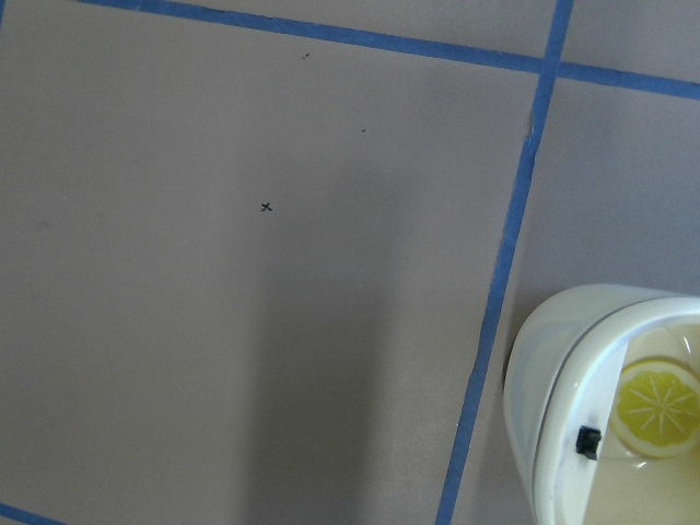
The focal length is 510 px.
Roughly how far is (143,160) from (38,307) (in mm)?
140

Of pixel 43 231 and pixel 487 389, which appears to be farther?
pixel 43 231

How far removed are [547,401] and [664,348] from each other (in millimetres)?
157

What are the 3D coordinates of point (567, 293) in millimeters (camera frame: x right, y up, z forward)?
(129, -20, 302)

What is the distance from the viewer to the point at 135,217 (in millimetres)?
368

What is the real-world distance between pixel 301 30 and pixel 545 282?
0.236 metres

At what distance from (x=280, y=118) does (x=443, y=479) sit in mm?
272

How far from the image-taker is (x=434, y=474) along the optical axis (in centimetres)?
34.6

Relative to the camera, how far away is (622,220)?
0.322 m

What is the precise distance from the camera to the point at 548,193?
1.076 ft

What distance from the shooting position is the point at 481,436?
1.120 ft

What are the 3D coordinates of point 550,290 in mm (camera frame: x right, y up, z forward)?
(130, -19, 330)

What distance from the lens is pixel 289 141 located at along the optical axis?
13.77 inches

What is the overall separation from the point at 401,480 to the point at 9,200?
356 mm

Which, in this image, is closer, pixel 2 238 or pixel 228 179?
pixel 228 179

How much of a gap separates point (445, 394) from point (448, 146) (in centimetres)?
16.7

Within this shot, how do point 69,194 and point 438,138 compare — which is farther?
point 69,194

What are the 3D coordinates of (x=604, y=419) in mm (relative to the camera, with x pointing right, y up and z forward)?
(103, -65, 206)

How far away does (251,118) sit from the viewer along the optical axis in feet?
1.157

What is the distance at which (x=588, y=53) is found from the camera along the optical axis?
32.1cm

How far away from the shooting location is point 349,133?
34.4 centimetres
